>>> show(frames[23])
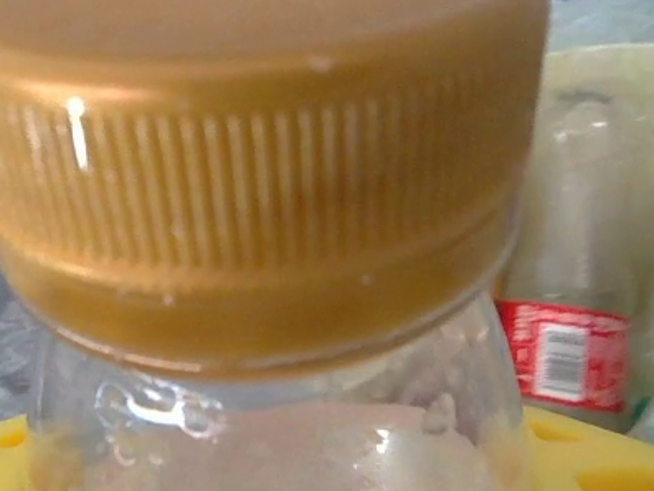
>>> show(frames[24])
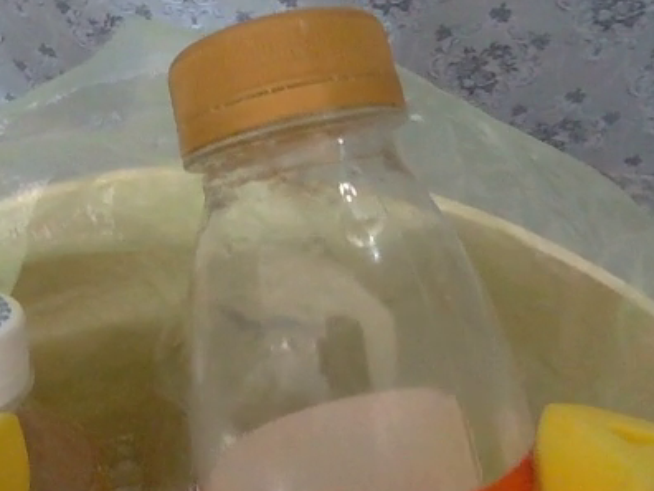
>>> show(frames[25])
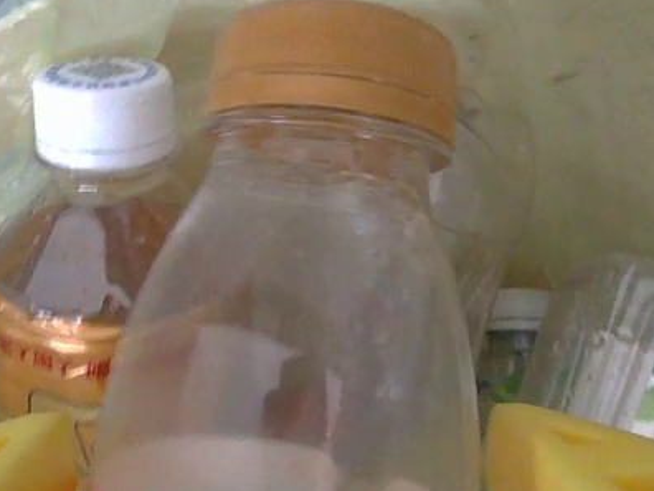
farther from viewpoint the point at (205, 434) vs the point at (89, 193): the point at (89, 193)
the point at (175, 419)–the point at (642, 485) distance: 5.3 centimeters
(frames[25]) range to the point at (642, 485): 7.6 centimeters
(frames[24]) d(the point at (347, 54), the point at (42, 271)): 9.8 centimeters
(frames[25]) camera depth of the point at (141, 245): 13.9 centimeters
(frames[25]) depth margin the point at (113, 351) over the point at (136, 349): 4.7 centimeters
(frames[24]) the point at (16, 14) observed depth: 39.0 centimeters
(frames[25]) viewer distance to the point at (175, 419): 7.9 centimeters
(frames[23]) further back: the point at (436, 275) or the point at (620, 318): the point at (620, 318)
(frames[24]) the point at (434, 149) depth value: 13.3 centimeters
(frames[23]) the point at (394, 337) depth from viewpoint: 6.7 centimeters
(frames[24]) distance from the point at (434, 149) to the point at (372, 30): 4.1 centimeters
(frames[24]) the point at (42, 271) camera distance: 15.1 centimeters
